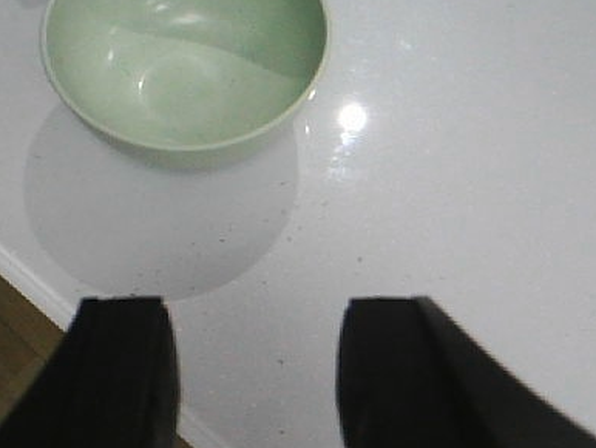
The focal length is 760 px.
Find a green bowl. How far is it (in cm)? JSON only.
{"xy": [184, 33], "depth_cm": 40.8}
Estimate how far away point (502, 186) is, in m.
0.382
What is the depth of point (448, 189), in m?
0.381
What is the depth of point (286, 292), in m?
0.353
